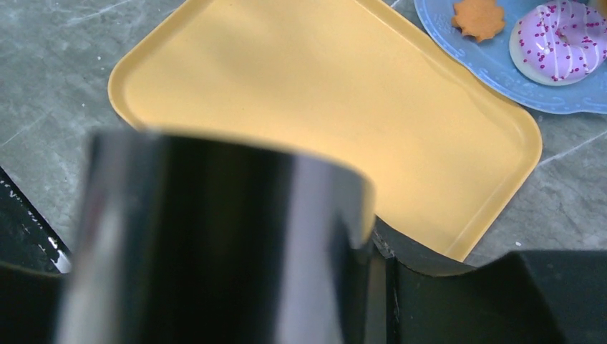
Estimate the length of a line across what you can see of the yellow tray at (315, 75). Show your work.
True span ≈ 33.2 cm
Edge pixels: (161, 24), (527, 175)
Apparent span = √((527 - 161)² + (175 - 24)²) = 396 px
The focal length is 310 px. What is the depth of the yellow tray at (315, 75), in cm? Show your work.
Depth = focal length · true span / apparent span = 310 · 33.2 / 396 = 26.0 cm
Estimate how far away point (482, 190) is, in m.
0.247
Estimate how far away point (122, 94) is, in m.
0.264
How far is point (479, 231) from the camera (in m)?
0.240
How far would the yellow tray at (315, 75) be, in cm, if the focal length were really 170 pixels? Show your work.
Depth = focal length · true span / apparent span = 170 · 33.2 / 396 = 14.3 cm
